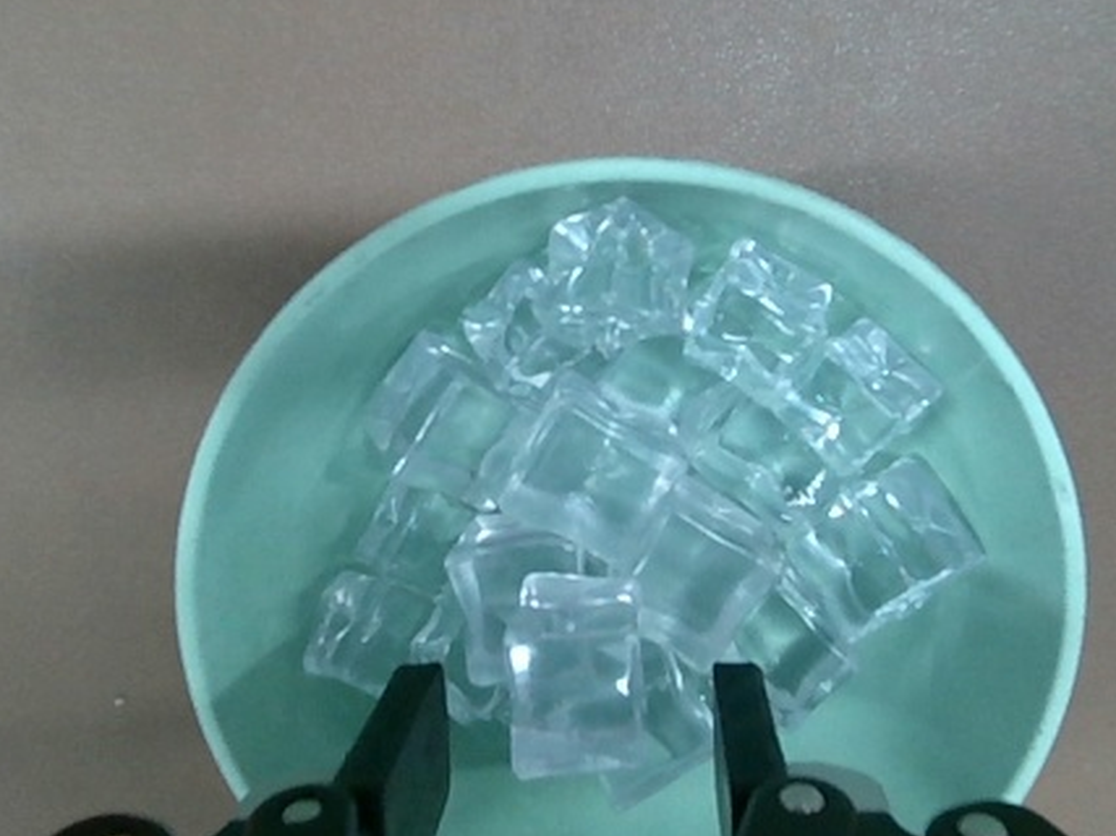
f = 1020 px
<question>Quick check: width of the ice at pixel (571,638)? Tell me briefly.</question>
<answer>Looks like 2.2 cm.</answer>
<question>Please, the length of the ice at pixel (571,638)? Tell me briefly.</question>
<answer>My estimate is 3.3 cm.</answer>
